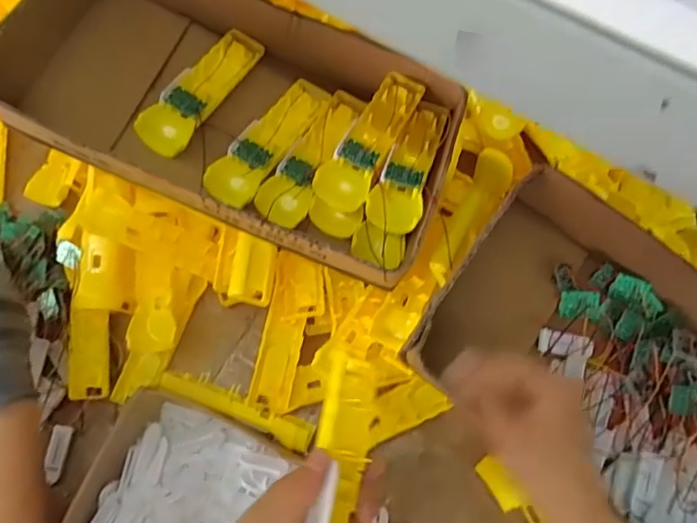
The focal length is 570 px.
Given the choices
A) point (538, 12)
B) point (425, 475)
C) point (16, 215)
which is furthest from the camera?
point (16, 215)

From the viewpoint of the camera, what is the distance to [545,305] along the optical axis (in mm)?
547

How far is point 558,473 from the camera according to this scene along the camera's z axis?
0.362 meters

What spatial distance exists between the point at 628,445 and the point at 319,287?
1.084ft

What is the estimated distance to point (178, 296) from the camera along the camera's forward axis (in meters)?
0.608

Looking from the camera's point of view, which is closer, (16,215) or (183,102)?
(183,102)

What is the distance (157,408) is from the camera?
1.925 ft

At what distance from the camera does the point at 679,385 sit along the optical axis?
1.747ft

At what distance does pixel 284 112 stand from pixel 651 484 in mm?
492

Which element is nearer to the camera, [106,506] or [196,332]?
[106,506]

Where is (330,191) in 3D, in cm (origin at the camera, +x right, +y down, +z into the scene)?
(-1.7, -6.5, 53.4)

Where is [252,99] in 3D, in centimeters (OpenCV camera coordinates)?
(-10.1, -17.1, 59.9)

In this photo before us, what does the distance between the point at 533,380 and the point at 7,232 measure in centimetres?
58.4

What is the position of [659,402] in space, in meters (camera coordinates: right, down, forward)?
(0.292, 0.132, 0.535)

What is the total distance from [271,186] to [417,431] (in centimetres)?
29.3

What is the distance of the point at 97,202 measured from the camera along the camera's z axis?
57.5 cm

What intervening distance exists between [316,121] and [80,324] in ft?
1.065

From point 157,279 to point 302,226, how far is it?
18.0 centimetres

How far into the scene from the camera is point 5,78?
1.706 ft

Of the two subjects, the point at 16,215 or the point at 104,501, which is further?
the point at 16,215

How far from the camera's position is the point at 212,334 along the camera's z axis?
630 millimetres

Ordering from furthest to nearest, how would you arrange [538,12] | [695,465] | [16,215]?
[16,215] > [695,465] > [538,12]

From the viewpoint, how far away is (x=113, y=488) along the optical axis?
55.8 centimetres
